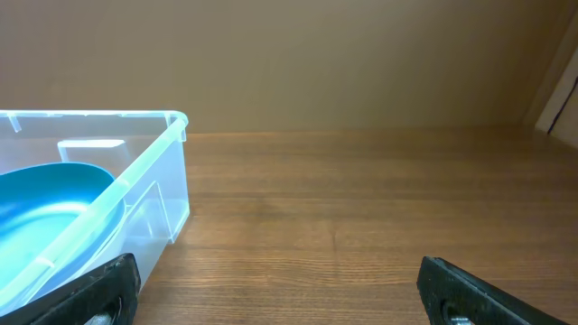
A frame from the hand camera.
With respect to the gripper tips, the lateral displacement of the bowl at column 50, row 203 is 29.4 centimetres left.
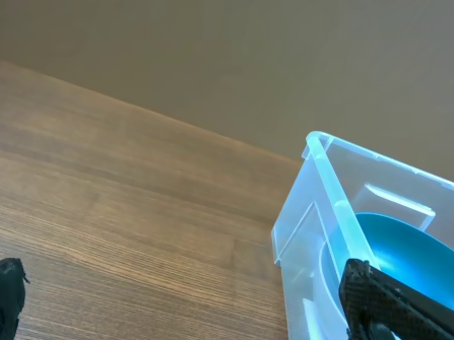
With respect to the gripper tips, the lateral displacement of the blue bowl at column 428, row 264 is 26.8 centimetres right.
